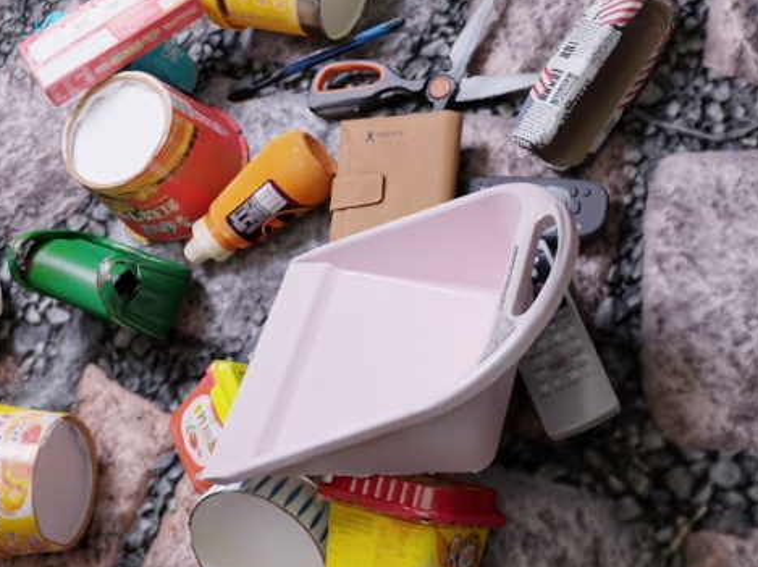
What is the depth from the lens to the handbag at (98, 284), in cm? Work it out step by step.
Edge pixels: (9, 245), (180, 306)
Real span across the line of sight: about 15.2 cm
Span in the image = sqrt((180 - 9)^2 + (306 - 245)^2) = 182 px
Focal length: about 1480 px
Distance = focal length * real span / span in the image = 1480 * 15.2 / 182 = 123.6 cm
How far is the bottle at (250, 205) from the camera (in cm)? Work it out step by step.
Edge pixels: (184, 249), (333, 160)
Real span across the line of sight: about 14.6 cm
Span in the image = sqrt((333 - 184)^2 + (249 - 160)^2) = 174 px
Distance = focal length * real span / span in the image = 1480 * 14.6 / 174 = 124.2 cm
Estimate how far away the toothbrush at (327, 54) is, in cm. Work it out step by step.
Edge pixels: (228, 99), (402, 19)
Real span across the line of sight: about 16.7 cm
Span in the image = sqrt((402 - 228)^2 + (99 - 19)^2) = 192 px
Distance = focal length * real span / span in the image = 1480 * 16.7 / 192 = 128.7 cm
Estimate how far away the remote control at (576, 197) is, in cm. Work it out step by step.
Edge pixels: (473, 178), (600, 229)
Real span across the line of sight: about 10.6 cm
Span in the image = sqrt((600 - 473)^2 + (229 - 178)^2) = 137 px
Distance = focal length * real span / span in the image = 1480 * 10.6 / 137 = 114.5 cm
